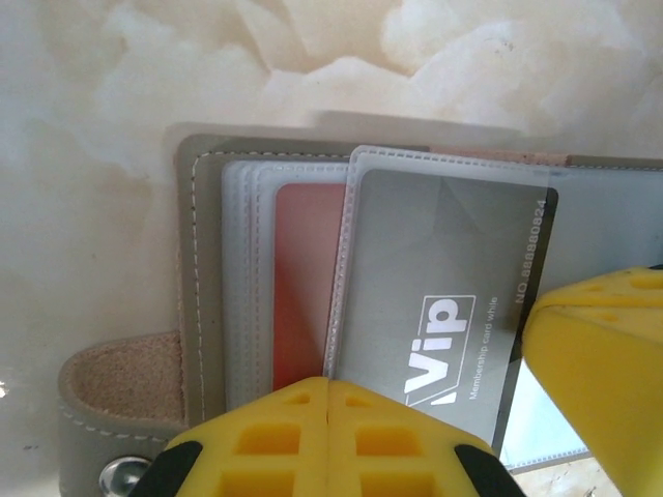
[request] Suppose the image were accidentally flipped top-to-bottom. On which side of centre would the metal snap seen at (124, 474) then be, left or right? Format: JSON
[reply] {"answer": "left"}
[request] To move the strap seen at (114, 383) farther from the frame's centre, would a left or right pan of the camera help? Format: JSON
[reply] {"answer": "right"}
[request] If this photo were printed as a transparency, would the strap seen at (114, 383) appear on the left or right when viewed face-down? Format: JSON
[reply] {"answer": "right"}
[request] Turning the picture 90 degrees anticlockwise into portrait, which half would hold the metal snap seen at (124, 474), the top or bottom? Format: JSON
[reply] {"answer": "bottom"}
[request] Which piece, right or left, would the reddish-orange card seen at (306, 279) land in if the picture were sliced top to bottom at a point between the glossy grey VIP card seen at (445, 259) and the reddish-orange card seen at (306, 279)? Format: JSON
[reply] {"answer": "left"}
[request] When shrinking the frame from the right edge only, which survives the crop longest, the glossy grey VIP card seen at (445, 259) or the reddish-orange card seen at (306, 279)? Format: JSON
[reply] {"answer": "the reddish-orange card"}
